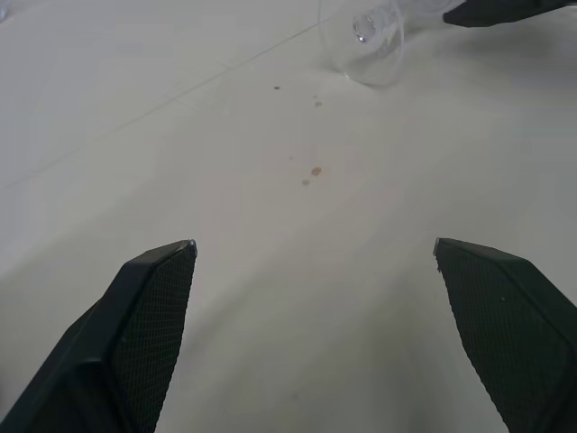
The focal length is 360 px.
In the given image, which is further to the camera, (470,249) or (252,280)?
(252,280)

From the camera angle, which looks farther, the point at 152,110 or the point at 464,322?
the point at 152,110

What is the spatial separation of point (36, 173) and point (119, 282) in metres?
0.214

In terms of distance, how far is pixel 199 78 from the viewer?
277mm

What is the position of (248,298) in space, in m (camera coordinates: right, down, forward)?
(-0.018, 0.033, 0.149)

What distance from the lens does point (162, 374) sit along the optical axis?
74 mm

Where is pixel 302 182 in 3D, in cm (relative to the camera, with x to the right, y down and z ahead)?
(0.6, -2.0, 20.2)

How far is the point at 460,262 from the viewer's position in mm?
90

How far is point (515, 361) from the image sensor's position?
0.226ft

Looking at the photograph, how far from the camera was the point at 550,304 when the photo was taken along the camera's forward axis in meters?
0.065

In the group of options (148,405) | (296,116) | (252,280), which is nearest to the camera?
(148,405)

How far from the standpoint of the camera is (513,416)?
0.069m

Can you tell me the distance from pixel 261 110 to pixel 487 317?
202 mm

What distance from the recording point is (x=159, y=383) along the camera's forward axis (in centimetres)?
7.3

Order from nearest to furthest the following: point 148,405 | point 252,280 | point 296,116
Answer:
point 148,405 < point 252,280 < point 296,116

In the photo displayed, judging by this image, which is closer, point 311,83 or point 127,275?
point 127,275

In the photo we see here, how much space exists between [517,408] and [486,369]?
0.40 inches

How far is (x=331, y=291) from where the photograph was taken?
14.9 centimetres

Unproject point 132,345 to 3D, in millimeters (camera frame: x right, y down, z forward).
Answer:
(-28, 23, 63)

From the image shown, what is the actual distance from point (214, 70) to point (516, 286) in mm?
270

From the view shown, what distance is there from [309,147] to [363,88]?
0.216 feet

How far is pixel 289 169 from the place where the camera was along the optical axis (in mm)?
210
